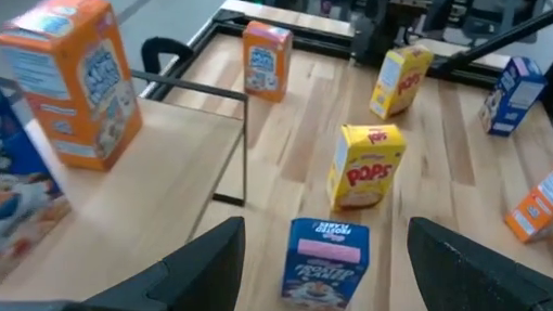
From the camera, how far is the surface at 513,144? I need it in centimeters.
Roughly 61.7 centimeters
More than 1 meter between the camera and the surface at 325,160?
No
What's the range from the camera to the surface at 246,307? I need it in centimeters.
Roughly 38.6 centimeters
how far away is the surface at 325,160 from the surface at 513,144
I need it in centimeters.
Roughly 36.4 centimeters
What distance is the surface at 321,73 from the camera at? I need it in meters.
Roughly 0.735 meters
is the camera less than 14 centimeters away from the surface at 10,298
No
